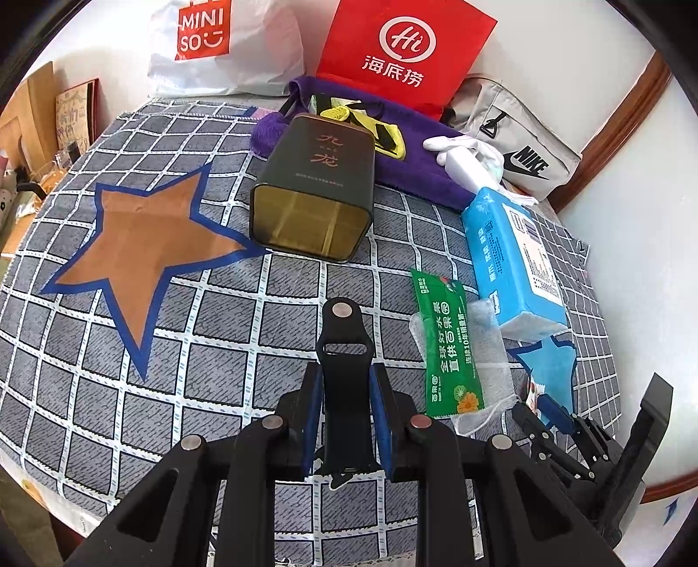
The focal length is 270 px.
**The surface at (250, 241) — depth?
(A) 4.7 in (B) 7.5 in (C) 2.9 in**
B

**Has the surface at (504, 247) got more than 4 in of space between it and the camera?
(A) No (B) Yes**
B

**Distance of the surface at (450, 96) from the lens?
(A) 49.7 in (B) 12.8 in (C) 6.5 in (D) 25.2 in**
B

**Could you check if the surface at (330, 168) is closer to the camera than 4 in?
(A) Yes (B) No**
B

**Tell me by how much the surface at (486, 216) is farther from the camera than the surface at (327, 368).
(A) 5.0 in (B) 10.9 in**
A

